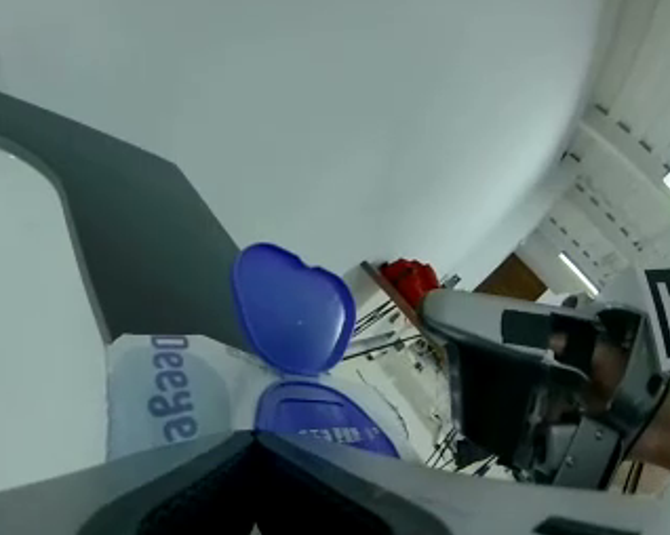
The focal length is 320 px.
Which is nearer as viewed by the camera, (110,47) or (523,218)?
(110,47)

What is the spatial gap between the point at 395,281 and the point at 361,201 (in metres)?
0.51

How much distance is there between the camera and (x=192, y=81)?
328mm

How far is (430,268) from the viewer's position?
1351mm

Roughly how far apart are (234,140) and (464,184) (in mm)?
1195

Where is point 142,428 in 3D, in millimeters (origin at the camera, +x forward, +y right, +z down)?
(88, -64, 57)

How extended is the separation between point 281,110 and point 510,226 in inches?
132.55

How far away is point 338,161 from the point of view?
0.67 metres

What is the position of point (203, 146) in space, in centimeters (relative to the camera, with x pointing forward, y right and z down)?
(40.7, -17.8, -17.5)

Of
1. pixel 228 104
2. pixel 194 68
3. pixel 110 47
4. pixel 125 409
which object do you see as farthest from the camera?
pixel 228 104

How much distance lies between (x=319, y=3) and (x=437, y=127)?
1.908ft

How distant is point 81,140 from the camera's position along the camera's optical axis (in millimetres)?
236

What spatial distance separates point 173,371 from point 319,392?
0.09 meters

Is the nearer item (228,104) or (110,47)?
(110,47)

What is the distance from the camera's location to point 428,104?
0.76 meters

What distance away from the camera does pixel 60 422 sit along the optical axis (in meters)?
0.08

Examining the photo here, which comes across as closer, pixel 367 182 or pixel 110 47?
pixel 110 47

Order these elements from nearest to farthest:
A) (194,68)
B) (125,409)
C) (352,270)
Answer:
(125,409) < (194,68) < (352,270)

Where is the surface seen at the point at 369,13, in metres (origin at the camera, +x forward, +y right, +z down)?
(0.442, 0.076, -0.397)

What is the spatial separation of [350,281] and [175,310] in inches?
43.54

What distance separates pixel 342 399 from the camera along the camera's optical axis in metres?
0.18

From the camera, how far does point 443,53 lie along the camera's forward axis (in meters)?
0.65

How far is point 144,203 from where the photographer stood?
24.6cm
